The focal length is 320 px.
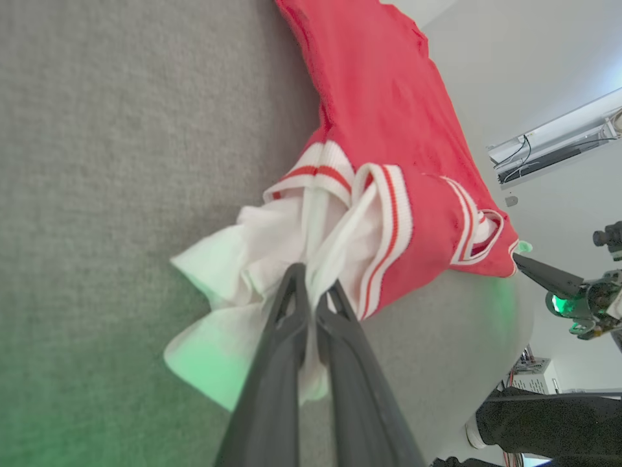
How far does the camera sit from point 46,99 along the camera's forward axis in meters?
0.101

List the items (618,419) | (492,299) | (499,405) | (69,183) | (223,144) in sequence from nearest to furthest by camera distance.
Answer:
(69,183), (223,144), (492,299), (618,419), (499,405)

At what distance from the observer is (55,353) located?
0.291 ft

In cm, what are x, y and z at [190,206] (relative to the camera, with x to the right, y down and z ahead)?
(-4.7, -1.1, 12.5)

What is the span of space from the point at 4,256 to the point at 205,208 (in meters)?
0.063

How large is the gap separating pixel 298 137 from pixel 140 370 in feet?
0.438

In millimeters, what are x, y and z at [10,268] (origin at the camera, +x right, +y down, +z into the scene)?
(-82, 10, 85)

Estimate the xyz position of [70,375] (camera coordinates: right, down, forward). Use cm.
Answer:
(-6.9, 4.1, 9.0)

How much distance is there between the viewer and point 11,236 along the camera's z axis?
8.7cm

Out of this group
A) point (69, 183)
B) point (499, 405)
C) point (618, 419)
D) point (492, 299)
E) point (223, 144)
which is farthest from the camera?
point (499, 405)

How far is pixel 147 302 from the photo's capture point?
10.7 cm

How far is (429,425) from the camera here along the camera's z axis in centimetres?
21.8

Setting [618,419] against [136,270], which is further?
[618,419]

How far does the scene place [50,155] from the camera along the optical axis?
98mm

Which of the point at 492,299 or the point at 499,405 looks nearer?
the point at 492,299

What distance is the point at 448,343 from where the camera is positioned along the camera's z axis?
0.857 ft

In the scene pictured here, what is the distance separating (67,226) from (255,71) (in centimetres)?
12.5

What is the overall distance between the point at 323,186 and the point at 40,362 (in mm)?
103

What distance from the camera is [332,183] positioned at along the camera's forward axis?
127 mm

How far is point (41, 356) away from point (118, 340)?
0.77 inches

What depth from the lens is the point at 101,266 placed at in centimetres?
10.1

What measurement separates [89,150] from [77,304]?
2.01 inches
